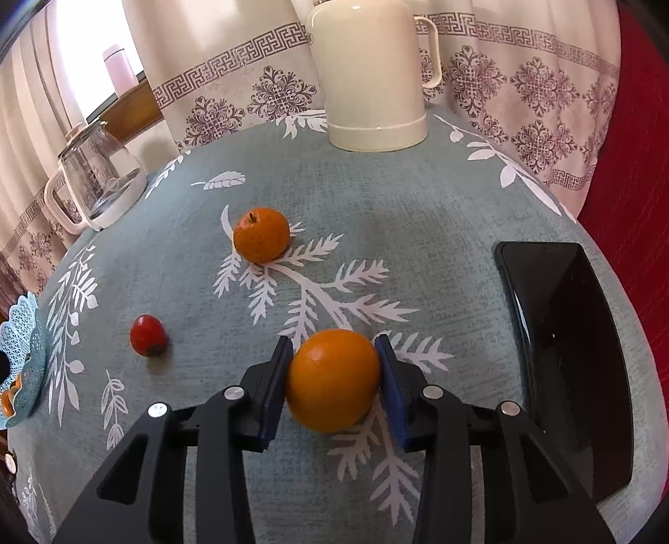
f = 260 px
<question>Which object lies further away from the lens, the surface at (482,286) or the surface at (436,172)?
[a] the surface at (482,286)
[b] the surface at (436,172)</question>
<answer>[b]</answer>
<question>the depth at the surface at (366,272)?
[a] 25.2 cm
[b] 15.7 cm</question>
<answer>[b]</answer>
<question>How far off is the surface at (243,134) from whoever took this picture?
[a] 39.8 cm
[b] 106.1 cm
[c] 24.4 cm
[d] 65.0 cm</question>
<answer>[a]</answer>
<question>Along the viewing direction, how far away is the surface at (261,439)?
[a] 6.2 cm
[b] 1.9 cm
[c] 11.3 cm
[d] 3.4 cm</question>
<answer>[a]</answer>
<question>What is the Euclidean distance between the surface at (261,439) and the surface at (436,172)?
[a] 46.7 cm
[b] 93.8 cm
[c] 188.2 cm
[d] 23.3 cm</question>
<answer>[d]</answer>
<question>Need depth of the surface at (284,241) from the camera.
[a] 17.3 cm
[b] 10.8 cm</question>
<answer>[a]</answer>
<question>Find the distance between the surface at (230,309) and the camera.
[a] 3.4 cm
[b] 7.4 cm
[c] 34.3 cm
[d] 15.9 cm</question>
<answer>[d]</answer>
